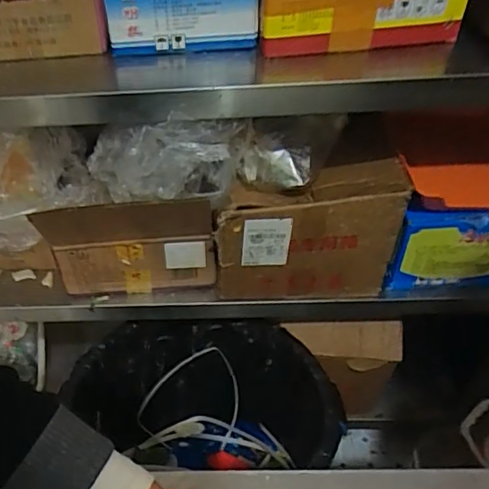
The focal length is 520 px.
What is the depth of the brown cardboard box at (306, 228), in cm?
96.0
